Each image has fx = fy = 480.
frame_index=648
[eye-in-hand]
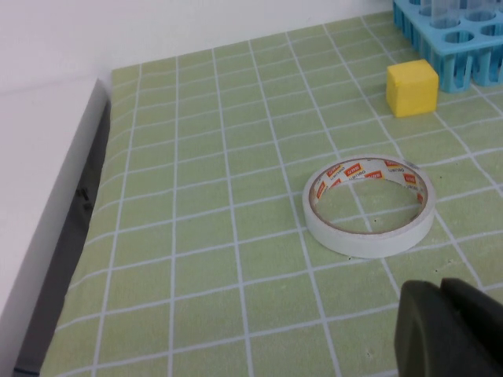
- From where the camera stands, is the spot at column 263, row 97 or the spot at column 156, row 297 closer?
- the spot at column 156, row 297
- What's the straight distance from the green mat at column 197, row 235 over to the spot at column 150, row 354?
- approximately 4.2 inches
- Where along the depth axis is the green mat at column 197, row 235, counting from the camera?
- approximately 15.2 inches
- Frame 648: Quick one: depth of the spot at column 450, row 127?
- approximately 17.1 inches
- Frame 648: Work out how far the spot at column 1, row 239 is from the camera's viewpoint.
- approximately 17.0 inches
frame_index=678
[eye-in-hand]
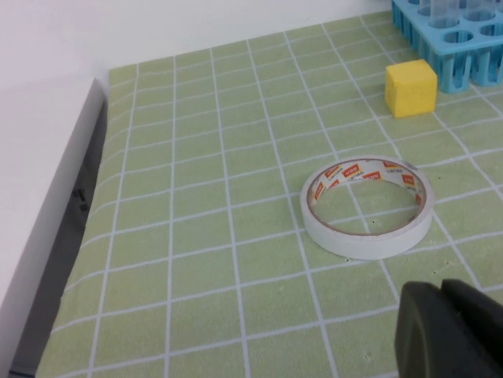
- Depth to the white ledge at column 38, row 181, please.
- approximately 19.6 inches
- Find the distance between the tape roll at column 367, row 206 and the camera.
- approximately 14.8 inches
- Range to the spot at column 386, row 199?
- approximately 14.9 inches
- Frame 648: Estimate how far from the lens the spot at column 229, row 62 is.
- approximately 25.1 inches
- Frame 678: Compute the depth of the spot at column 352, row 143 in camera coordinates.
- approximately 17.5 inches
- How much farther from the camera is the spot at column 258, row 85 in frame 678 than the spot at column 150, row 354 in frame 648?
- 10.3 inches
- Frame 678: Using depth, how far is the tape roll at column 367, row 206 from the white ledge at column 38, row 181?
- approximately 13.1 inches
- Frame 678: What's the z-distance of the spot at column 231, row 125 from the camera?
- approximately 20.1 inches
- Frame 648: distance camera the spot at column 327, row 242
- approximately 13.6 inches
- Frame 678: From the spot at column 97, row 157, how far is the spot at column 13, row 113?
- approximately 4.6 inches
